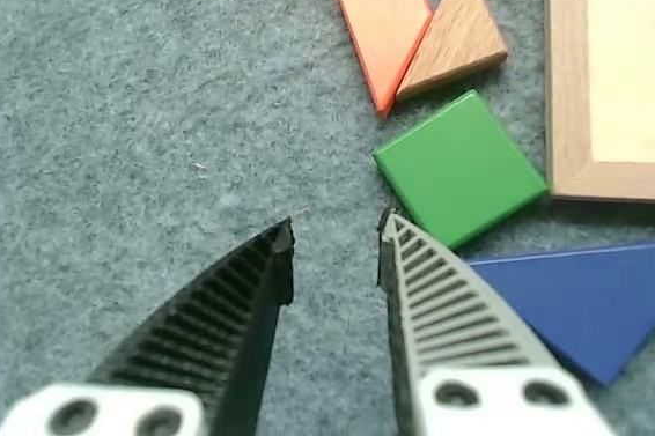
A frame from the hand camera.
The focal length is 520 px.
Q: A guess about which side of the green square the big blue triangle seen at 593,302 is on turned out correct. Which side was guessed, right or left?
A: right
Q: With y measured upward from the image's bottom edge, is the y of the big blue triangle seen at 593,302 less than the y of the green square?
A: yes
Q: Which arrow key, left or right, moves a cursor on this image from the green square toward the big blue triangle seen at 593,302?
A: right
